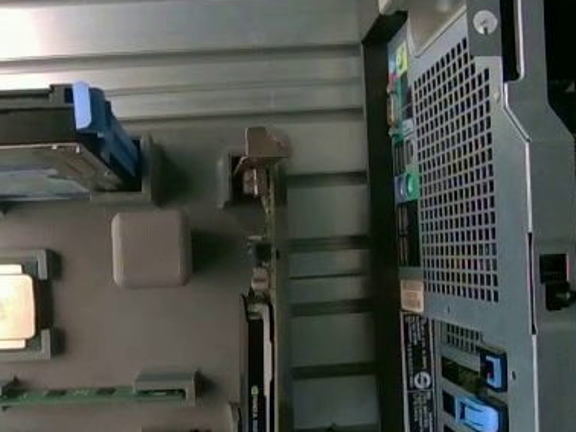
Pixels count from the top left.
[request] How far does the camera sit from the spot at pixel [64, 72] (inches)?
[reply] 14 inches
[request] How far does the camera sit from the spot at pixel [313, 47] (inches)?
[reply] 15 inches
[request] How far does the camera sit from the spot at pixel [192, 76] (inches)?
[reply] 15 inches
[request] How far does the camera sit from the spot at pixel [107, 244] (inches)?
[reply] 14 inches
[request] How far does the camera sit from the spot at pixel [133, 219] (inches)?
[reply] 9 inches
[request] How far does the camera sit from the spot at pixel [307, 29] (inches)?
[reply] 15 inches
